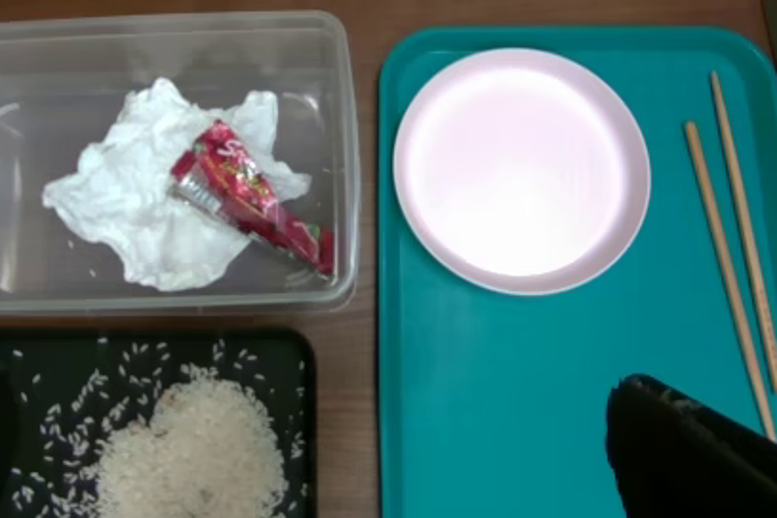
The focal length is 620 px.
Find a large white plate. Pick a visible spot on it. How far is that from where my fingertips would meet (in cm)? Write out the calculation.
Where the fingertips would meet: at (310, 399), depth ≈ 9.5 cm
Large white plate: at (524, 181), depth ≈ 47.1 cm
Ahead = object depth − fingertip depth = 47.1 − 9.5 = 37.6 cm
Right of the fingertips ≈ 15.9 cm
Down from the fingertips ≈ -3.3 cm
Total distance = √(ahead² + right² + down²) = √(37.6² + 15.9² + (-3.3)²) = 41.0 cm
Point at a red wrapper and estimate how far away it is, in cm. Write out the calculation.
Position in the image: (223, 185)
Edge pixels: (190, 148), (303, 262)
Apparent size = √((303 − 190)² + (262 − 148)²) = 161 px
True size ≈ 11.4 cm
Distance from the camera = focal length × true size / apparent size = 620 × 11.4 / 161 = 43.9 cm
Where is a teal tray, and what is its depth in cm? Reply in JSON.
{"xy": [501, 366], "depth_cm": 44.4}
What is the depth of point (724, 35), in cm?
48.0
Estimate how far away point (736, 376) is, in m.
0.436
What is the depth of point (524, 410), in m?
0.436
